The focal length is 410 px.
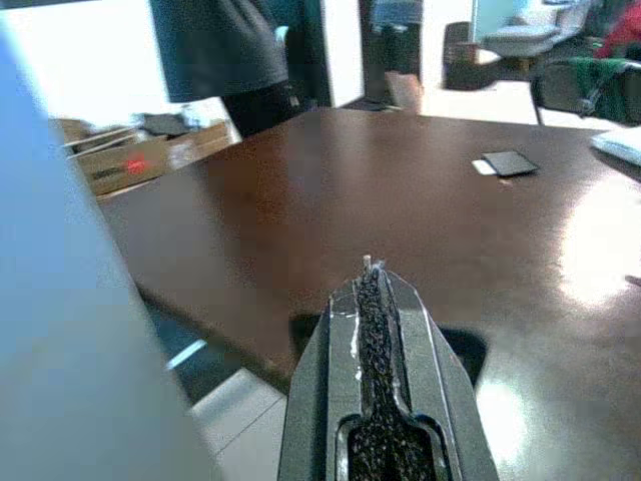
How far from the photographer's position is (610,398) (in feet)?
0.917

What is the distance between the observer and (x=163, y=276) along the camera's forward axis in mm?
451

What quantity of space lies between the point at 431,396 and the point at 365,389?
11mm

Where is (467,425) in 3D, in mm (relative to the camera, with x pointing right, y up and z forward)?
(23, -30, 64)

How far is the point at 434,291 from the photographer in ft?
1.289

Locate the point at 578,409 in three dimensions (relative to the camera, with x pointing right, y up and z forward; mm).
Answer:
(174, -117, 275)

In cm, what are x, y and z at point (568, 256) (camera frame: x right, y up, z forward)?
(25.4, -2.0, 41.9)

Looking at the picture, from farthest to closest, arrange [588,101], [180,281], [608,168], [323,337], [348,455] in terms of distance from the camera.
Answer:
[588,101] > [608,168] > [180,281] > [323,337] > [348,455]

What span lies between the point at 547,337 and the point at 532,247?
13.6 cm

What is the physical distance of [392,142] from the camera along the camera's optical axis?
0.788 meters

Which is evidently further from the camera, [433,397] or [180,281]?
[180,281]

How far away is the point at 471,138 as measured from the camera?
0.752 meters

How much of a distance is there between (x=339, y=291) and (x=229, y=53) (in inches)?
39.82

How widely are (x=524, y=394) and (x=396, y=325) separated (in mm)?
260

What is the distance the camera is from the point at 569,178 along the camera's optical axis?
0.556 meters

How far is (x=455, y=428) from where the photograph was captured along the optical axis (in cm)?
6.3

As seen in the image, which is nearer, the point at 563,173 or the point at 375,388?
the point at 375,388

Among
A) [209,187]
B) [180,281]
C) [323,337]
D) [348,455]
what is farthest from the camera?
[209,187]

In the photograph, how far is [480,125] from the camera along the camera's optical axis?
80.8 centimetres

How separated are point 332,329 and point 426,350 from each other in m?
0.019

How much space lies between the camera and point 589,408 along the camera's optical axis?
0.899 feet

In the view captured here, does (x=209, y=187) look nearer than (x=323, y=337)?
No
